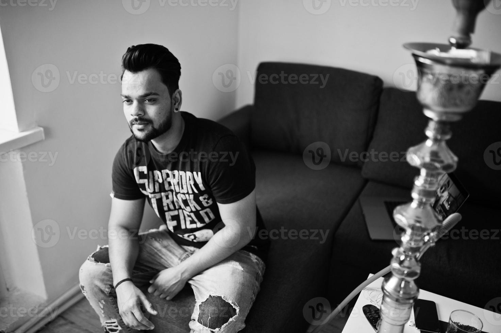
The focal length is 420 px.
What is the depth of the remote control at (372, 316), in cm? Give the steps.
Edges: (363, 305), (377, 329)
Physical size parallel to the image plane ≈ 7.8 cm
Size in pixels = sqrt((377 - 363)^2 + (329 - 305)^2) = 28 px
Depth = focal length * physical size / size in pixels = 420 * 7.8 / 28 = 117.0 cm
